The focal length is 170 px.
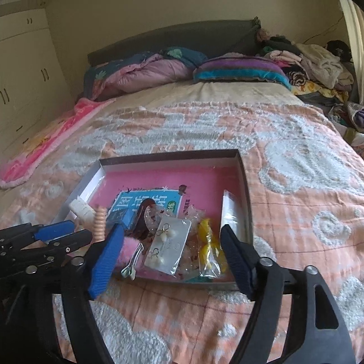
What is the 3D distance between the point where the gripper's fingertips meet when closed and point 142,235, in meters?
0.095

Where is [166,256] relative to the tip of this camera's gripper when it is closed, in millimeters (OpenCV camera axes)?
(-9, 40, 39)

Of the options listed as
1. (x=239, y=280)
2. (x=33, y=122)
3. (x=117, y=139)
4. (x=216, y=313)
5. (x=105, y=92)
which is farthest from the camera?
(x=33, y=122)

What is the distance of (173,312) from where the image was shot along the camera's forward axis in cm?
15.2

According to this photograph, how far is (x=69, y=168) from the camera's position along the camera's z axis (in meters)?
0.430

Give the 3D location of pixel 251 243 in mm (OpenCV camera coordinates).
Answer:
(73, 63, 162)

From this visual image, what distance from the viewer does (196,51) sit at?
1009 mm

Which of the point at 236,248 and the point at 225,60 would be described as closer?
the point at 236,248

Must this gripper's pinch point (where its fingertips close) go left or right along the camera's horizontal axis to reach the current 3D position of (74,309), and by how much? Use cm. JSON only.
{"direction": "left", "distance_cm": 3.3}

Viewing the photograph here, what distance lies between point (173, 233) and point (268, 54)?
5.279 feet

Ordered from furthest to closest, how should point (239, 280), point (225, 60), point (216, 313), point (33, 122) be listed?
point (33, 122) > point (225, 60) > point (216, 313) > point (239, 280)

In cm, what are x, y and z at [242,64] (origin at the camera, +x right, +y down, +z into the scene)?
(38.7, -72.8, 83.3)

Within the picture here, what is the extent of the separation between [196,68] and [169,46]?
92.6 cm

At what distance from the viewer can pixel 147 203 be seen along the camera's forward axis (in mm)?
255

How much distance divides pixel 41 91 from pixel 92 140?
7.730 ft

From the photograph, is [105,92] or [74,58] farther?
[74,58]

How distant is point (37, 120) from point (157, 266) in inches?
105.88

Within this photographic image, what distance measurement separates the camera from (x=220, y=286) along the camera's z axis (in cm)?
16.3

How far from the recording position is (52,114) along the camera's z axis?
190.9 centimetres

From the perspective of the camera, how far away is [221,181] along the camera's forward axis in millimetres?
289

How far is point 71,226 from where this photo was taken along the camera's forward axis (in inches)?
7.51

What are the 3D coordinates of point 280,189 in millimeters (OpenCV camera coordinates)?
(164, 12, 252)

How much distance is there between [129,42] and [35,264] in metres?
2.303

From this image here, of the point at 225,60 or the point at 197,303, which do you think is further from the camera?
the point at 225,60

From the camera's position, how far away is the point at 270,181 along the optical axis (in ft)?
0.887

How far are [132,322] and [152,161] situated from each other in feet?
0.928

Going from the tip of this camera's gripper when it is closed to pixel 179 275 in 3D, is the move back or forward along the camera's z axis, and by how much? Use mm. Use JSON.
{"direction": "forward", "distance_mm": 29}
